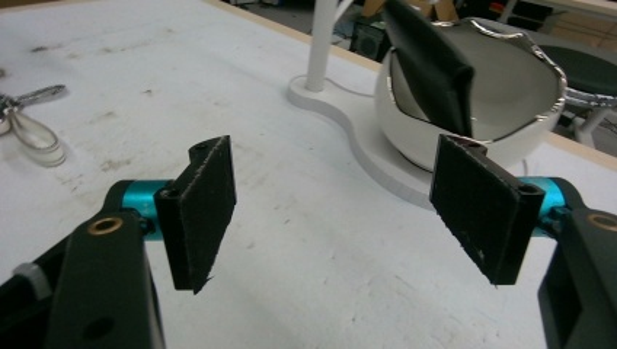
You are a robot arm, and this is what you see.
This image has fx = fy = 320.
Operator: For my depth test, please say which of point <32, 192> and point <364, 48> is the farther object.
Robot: point <364, 48>
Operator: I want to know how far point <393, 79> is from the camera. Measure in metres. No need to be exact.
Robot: 0.26 m
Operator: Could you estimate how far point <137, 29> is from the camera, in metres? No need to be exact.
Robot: 0.45 m
